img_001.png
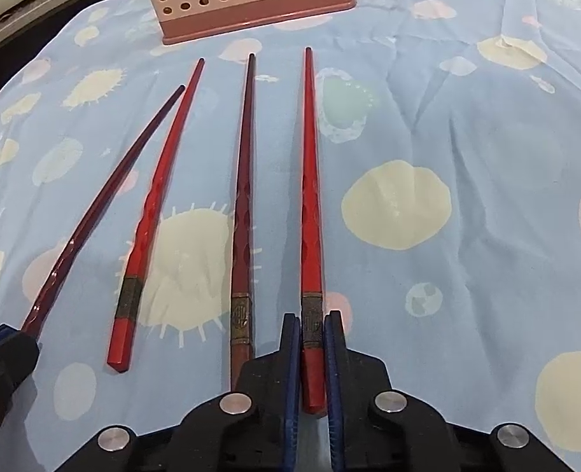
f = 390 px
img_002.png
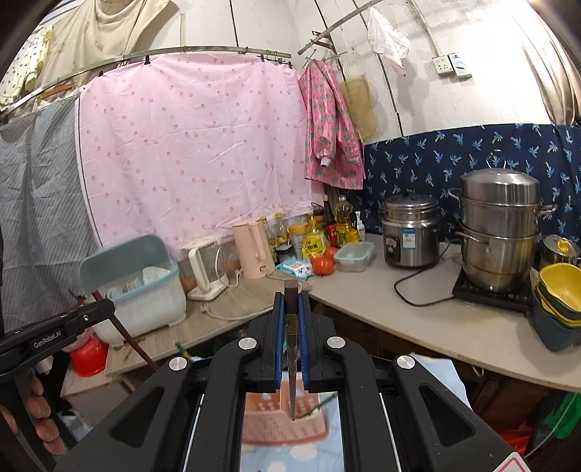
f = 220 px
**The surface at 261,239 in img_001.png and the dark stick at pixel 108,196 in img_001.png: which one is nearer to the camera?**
The surface at 261,239 in img_001.png is the nearer one.

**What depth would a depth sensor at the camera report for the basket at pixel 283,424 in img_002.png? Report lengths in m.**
Maybe 0.279 metres.

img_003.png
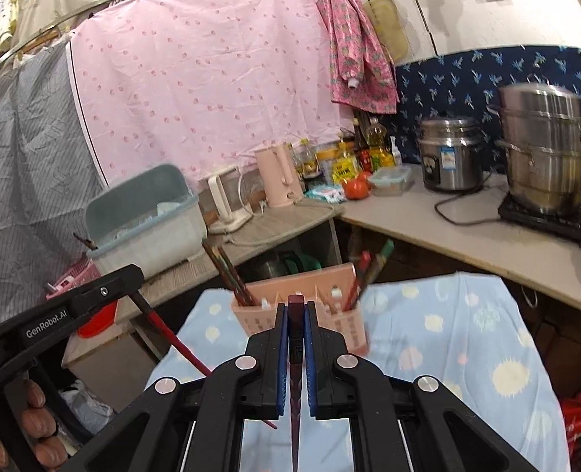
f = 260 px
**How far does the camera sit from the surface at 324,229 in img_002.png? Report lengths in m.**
Approximately 1.104 metres.

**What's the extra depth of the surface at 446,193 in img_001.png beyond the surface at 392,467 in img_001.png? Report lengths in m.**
Approximately 0.101 metres.

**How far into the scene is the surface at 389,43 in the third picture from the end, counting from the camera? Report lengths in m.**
0.250 metres or so.

